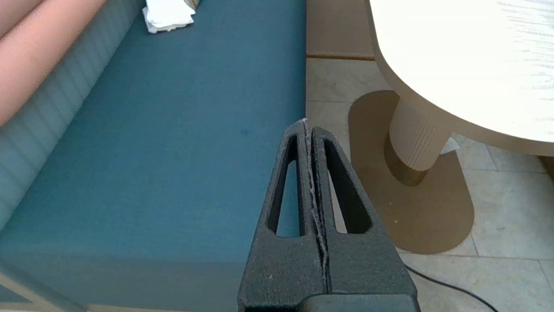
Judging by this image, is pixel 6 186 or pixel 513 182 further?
pixel 513 182

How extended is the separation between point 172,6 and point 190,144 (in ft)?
1.707

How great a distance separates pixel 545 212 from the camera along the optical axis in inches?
43.59

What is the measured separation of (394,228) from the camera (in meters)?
1.053

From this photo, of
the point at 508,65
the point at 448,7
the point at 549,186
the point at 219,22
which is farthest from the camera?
the point at 549,186

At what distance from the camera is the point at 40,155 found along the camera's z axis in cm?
69.3

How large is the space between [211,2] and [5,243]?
84.6 centimetres

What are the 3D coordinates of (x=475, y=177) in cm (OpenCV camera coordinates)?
(69.7, 7.4, 119.4)

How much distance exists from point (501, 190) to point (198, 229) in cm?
106.5

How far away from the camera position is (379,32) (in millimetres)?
432

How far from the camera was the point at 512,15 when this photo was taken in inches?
18.41

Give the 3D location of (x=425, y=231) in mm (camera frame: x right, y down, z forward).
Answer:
(453, 230, 1043)

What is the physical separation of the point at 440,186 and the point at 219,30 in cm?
86.6

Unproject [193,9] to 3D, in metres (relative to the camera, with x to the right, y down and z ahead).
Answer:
(-0.258, -0.456, 1.042)

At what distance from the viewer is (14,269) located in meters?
0.656

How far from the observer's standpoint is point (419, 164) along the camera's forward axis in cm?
104.8

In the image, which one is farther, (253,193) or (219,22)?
(219,22)

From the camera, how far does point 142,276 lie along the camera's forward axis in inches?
25.23

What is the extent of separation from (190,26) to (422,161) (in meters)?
0.800

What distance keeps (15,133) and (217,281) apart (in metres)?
0.471

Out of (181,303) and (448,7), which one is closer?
(448,7)

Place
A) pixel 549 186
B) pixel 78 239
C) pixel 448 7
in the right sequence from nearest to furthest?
pixel 448 7 < pixel 78 239 < pixel 549 186

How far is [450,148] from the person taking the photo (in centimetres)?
123.2
